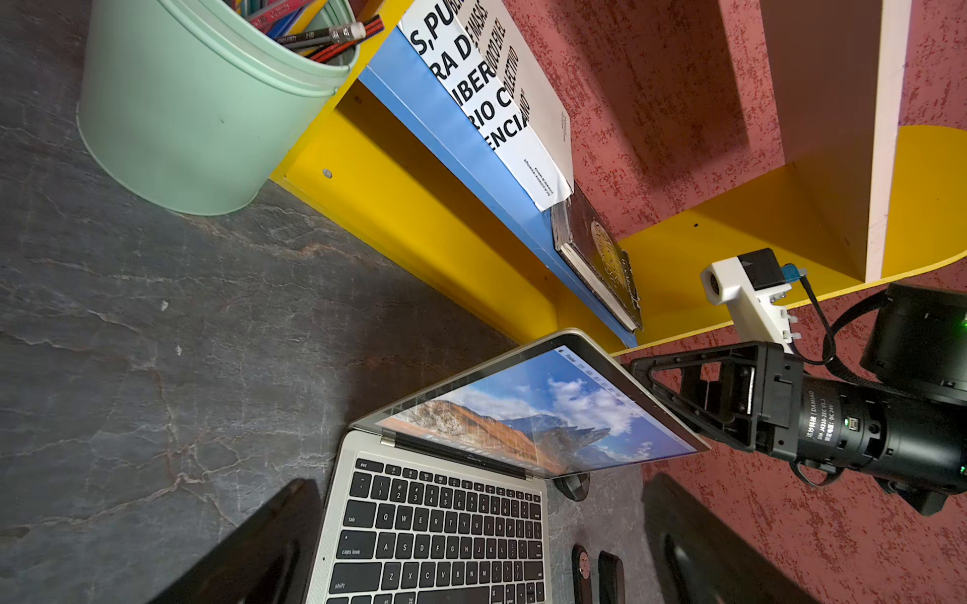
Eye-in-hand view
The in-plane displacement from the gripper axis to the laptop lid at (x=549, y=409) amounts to 5.2 cm right and 9.7 cm down.
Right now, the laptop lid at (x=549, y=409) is 17.1 cm from the gripper tips.
